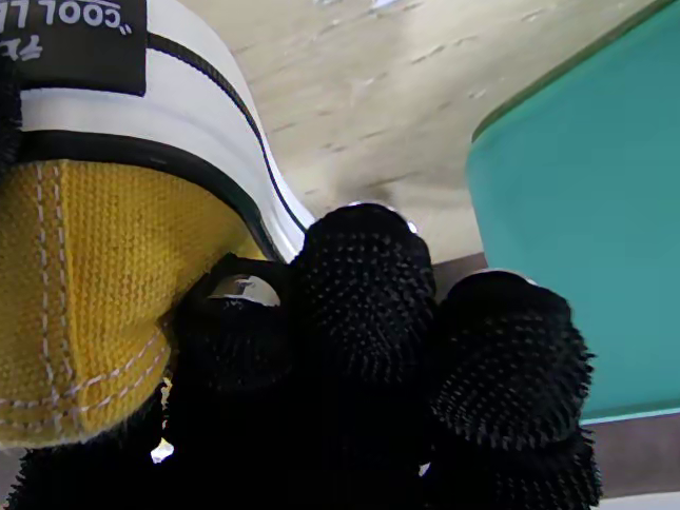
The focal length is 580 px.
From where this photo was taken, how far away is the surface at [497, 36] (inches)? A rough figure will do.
~10 in
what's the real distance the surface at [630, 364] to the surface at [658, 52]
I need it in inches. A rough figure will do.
~5 in
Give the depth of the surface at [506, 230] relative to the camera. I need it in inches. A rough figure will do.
~12 in
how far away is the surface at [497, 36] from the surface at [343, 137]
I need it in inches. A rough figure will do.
~3 in
